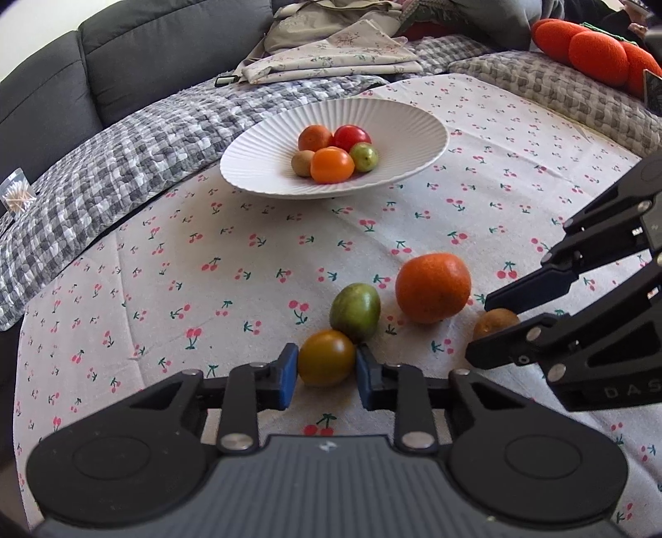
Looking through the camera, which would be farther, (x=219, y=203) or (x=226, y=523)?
(x=219, y=203)

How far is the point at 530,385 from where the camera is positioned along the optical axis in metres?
0.13

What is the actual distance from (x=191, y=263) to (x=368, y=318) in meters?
0.17

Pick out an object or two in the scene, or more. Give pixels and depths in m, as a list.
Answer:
- white ribbed plate (257,166): 0.280 m
- small dark amber tomato (326,358): 0.145 m
- red tomato (352,137): 0.276 m
- green tomato (356,313): 0.158 m
- orange (432,288): 0.151 m
- cherry-print cloth (207,265): 0.241 m

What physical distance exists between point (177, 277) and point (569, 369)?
26.4cm

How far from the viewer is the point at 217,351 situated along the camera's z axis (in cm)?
18.6

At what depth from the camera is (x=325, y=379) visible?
14.7 centimetres

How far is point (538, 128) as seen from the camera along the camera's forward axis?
0.31m

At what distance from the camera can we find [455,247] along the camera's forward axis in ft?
0.67

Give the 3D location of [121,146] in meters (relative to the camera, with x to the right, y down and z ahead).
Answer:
(-0.298, -0.191, 0.343)

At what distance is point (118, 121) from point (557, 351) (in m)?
0.96

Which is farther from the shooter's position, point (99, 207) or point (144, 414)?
point (99, 207)

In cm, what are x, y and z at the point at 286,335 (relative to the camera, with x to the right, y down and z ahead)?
(-2.5, 3.5, 18.7)

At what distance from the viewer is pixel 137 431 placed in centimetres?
5.5

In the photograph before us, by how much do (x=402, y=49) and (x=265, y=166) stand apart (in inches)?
16.32

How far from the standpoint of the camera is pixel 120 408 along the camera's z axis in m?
0.06

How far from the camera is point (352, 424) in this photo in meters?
0.14

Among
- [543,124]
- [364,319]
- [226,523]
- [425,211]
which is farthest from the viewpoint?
[543,124]
